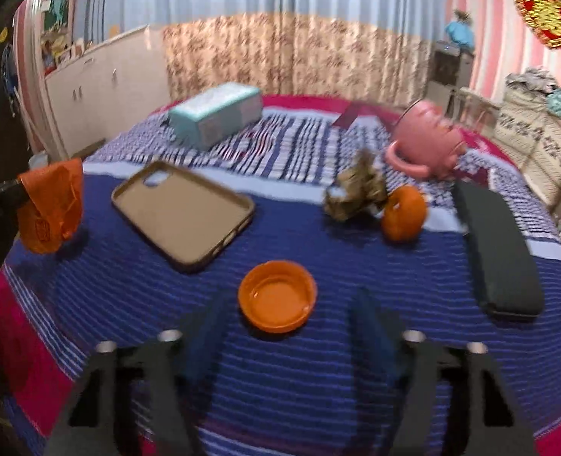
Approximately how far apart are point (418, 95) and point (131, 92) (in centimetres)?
290.8

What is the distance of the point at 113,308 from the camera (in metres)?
0.119

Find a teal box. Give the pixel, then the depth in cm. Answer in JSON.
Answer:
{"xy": [217, 114], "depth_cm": 24.1}

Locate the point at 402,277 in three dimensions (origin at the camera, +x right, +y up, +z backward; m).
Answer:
(0.078, -0.032, -0.134)

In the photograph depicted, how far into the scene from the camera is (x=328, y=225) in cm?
16.9

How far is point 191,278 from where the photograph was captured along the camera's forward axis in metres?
0.138

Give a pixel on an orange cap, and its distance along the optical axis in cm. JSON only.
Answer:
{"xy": [277, 295], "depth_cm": 12.5}

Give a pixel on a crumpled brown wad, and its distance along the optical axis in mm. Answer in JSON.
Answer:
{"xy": [356, 191], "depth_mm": 154}

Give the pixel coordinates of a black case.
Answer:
(495, 251)

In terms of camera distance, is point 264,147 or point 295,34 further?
point 295,34

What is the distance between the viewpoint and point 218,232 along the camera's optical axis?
6.34 inches

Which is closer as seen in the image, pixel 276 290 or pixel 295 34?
pixel 276 290

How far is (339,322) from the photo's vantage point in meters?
0.116

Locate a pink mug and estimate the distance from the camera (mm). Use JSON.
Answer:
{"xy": [428, 143], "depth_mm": 190}

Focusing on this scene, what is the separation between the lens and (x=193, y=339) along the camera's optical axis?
72 millimetres

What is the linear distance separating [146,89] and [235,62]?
2.772ft

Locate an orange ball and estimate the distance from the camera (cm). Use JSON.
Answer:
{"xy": [404, 214], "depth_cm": 14.4}

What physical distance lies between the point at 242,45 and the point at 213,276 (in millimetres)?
2227

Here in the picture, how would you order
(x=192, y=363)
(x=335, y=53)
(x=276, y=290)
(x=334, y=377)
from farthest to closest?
(x=335, y=53) → (x=276, y=290) → (x=334, y=377) → (x=192, y=363)

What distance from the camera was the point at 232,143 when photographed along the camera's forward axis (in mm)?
260

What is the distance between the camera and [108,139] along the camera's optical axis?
4.448 ft

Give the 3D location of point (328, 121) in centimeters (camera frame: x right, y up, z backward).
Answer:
(6.4, 14.4, -28.8)

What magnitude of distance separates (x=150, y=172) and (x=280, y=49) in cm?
215.5
